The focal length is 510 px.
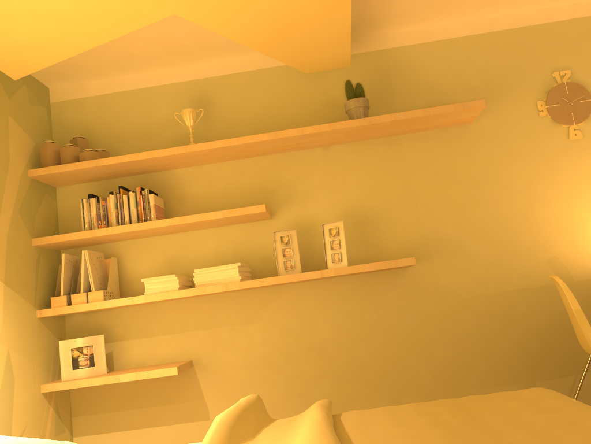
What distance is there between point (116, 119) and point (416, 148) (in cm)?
189

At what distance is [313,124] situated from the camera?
3170 millimetres

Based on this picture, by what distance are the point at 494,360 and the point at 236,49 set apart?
7.83ft

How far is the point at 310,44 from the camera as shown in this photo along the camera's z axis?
272cm

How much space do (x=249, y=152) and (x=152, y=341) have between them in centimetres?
127

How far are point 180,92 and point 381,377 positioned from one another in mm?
2133

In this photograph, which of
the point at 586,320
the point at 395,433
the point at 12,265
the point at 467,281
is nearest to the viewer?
the point at 395,433

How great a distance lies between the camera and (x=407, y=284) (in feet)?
9.83

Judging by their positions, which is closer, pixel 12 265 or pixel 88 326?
pixel 12 265

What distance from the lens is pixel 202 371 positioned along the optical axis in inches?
118

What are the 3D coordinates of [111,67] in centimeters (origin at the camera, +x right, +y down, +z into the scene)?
(-114, -95, 317)

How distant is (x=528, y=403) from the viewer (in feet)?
5.19

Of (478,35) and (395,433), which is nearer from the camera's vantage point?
(395,433)

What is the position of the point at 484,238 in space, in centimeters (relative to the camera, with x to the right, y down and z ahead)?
(111, 10, 300)

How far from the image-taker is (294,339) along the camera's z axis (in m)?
2.99

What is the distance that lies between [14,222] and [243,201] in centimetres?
125

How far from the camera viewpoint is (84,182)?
126 inches

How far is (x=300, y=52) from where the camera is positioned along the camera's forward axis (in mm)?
2789

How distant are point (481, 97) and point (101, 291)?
2500 millimetres

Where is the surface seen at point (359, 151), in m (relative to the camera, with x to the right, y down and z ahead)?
(0.39, -0.43, 3.13)

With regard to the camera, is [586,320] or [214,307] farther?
[214,307]

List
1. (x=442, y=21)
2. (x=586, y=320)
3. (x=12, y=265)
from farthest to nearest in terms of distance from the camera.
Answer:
(x=442, y=21) → (x=12, y=265) → (x=586, y=320)

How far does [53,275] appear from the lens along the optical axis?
3.04 metres
